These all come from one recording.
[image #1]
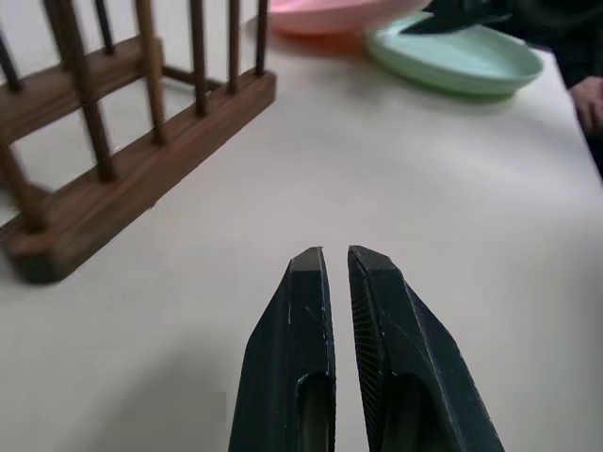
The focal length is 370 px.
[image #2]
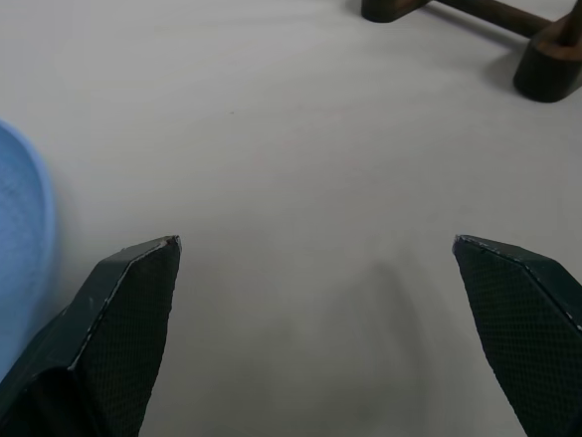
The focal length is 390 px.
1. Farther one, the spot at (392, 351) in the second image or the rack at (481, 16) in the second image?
The rack at (481, 16) in the second image
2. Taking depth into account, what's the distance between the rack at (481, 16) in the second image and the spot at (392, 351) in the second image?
0.174 m
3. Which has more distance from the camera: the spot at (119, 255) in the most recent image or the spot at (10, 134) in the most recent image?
The spot at (10, 134) in the most recent image
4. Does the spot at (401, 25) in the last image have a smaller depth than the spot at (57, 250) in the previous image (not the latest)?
No
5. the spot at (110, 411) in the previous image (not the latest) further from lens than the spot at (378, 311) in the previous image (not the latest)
Yes
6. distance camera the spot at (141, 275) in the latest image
0.077 m
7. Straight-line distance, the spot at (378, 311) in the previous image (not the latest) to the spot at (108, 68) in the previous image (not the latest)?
0.273 m
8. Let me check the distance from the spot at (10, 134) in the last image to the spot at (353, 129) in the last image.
0.127 m
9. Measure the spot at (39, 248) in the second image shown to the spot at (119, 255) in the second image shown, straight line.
0.063 m
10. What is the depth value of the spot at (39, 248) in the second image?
0.123 m
